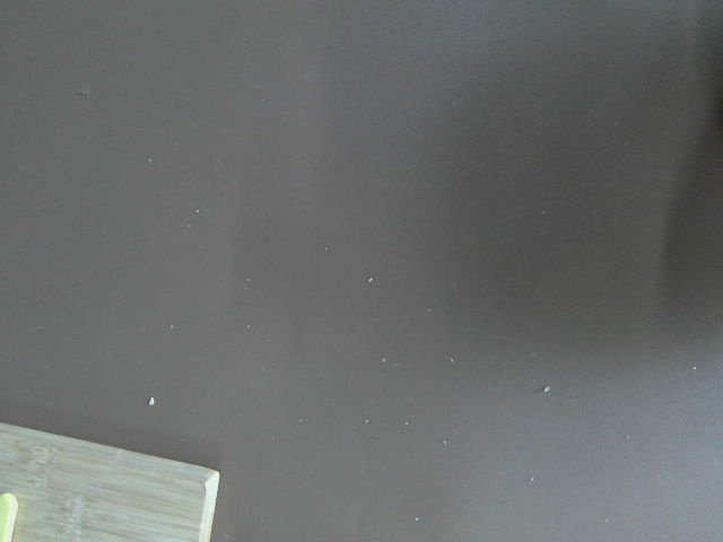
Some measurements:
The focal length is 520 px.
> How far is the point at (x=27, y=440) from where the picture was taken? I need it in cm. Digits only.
25.7
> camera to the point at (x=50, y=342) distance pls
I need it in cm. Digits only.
27.0
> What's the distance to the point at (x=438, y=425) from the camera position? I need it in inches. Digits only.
10.0
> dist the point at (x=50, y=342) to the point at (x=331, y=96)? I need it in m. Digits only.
0.192
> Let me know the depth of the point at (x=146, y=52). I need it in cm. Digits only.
26.3
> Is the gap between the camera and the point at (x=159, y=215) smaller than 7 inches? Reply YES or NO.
NO
